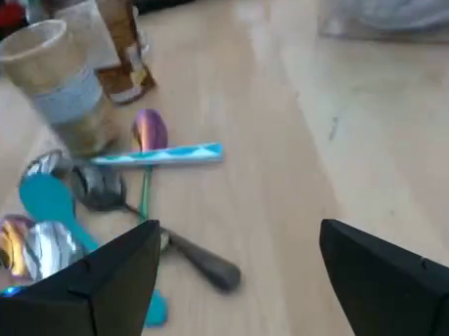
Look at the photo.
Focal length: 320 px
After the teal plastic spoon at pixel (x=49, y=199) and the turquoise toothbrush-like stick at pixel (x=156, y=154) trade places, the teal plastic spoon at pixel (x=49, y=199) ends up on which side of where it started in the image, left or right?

right

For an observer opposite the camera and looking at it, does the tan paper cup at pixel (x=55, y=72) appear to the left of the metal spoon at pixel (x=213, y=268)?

no

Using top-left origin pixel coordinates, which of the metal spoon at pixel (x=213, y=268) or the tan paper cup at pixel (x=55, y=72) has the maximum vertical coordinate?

the metal spoon

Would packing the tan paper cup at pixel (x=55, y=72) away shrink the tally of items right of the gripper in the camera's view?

no

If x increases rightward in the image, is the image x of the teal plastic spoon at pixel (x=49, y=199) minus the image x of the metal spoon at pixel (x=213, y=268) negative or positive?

negative

